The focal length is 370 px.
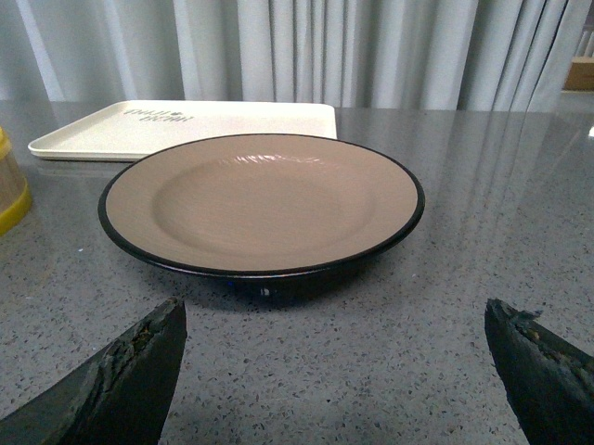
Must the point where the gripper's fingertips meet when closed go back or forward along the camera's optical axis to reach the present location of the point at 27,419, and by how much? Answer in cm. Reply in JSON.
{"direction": "back", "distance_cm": 4.1}

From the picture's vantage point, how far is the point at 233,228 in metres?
0.281

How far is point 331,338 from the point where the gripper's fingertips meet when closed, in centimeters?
11.3

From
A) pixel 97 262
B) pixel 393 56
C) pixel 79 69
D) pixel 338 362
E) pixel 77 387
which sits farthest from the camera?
pixel 79 69

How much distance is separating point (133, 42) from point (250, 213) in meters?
0.542

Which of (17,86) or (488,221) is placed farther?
(17,86)

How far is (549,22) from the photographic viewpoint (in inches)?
22.60

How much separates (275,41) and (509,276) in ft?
1.821

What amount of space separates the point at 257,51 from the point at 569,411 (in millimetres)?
682

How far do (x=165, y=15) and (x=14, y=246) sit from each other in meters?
0.538

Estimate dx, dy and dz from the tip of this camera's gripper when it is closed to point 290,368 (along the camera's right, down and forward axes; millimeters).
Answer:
(-12, 50, 88)

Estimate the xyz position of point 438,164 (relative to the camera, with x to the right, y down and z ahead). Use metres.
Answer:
(0.171, -0.076, 0.446)

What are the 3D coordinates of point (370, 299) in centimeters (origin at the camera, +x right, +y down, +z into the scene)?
(4.6, 4.6, 23.4)

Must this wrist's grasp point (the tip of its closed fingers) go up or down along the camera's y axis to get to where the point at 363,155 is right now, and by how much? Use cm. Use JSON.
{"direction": "up", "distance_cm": 8.6}

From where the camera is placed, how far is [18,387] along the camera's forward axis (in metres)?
0.178

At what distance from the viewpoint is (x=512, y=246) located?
0.958ft

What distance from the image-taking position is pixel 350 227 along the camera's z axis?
10.58 inches

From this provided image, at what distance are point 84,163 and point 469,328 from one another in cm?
43.9

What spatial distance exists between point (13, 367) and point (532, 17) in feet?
2.482

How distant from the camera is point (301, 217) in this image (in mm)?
292

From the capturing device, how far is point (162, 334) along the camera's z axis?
0.083 metres

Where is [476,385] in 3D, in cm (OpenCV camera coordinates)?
(8.8, 7.8, 18.0)

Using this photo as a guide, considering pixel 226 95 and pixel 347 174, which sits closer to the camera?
pixel 347 174

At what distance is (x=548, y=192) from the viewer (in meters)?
0.379

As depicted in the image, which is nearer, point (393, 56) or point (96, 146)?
point (96, 146)

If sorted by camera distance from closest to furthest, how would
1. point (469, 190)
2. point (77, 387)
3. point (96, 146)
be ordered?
1. point (77, 387)
2. point (469, 190)
3. point (96, 146)

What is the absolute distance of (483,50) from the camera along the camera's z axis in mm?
627
